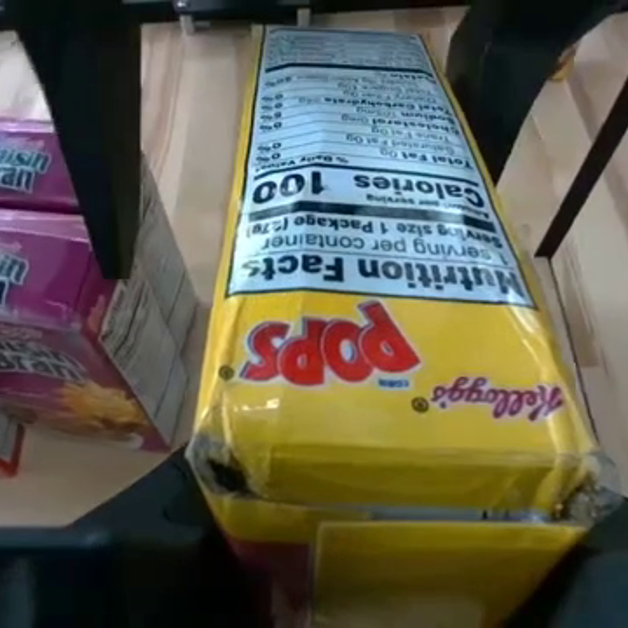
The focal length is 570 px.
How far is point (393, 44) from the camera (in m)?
0.124
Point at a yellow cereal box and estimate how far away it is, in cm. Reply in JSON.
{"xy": [388, 416], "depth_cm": 5.8}
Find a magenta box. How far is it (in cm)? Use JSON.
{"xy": [46, 330], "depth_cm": 17.2}
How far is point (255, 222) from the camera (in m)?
0.078
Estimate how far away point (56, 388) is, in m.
0.216
